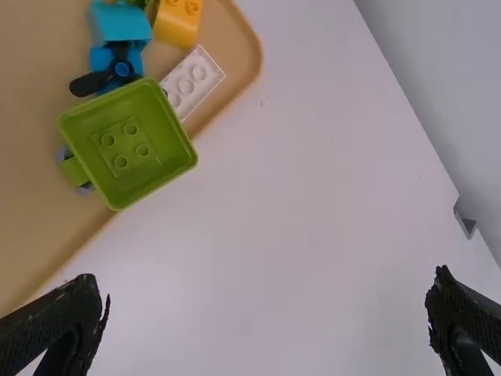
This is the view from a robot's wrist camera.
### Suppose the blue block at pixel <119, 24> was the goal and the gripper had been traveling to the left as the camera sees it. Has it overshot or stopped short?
stopped short

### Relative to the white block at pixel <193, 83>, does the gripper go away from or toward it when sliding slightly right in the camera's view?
away from

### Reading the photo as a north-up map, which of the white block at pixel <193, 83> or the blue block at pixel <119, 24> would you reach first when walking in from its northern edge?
the blue block

